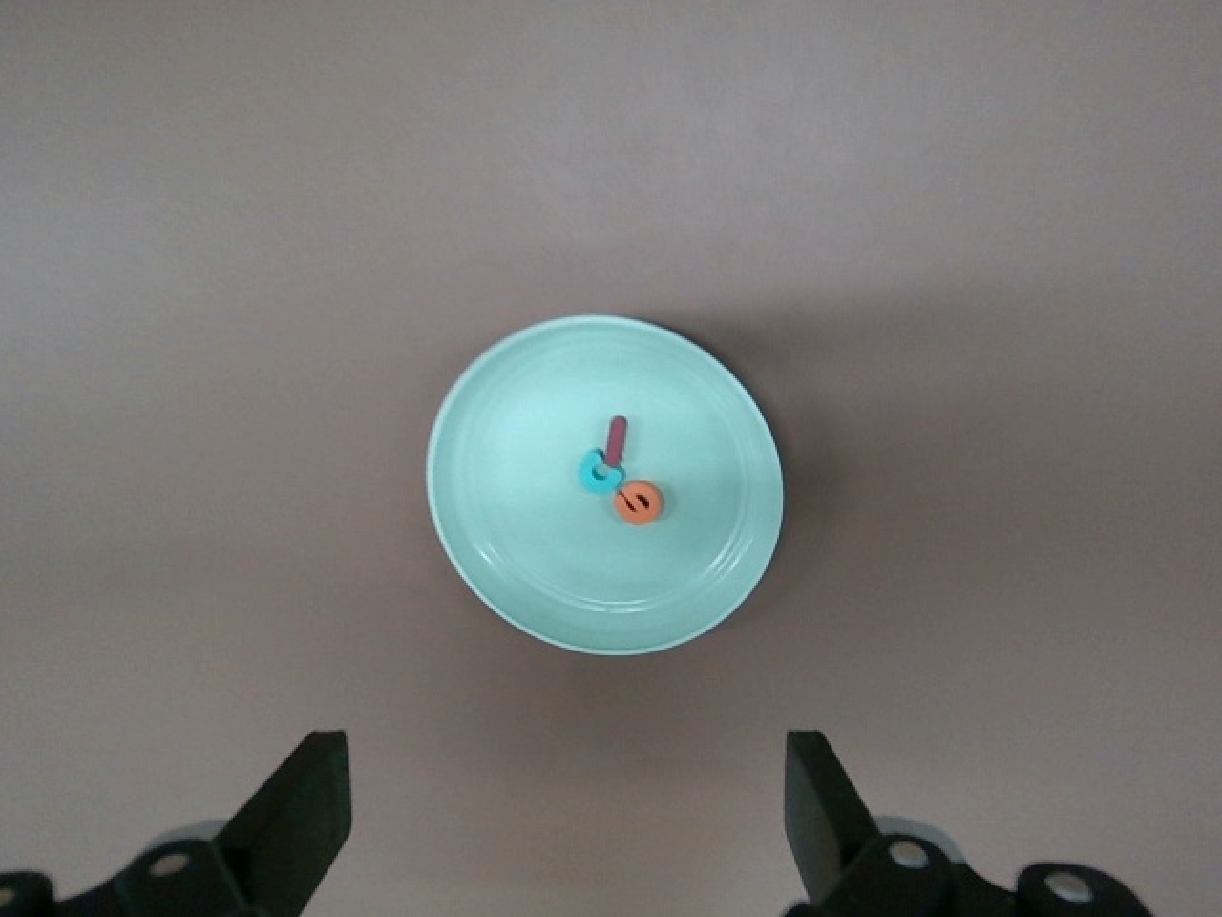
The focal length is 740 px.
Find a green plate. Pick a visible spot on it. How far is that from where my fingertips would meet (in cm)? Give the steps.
Where the fingertips would meet: pixel (570, 746), depth ≈ 16.4 cm
Green plate: pixel (587, 581), depth ≈ 43.8 cm
Ahead = object depth − fingertip depth = 43.8 − 16.4 = 27.4 cm
Right of the fingertips ≈ -0.7 cm
Down from the fingertips ≈ 0.6 cm
Distance = √(ahead² + right² + down²) = √(27.4² + (-0.7)² + 0.6²) = 27.4 cm
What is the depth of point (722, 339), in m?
0.39
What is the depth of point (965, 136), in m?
0.35
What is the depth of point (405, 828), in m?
0.53
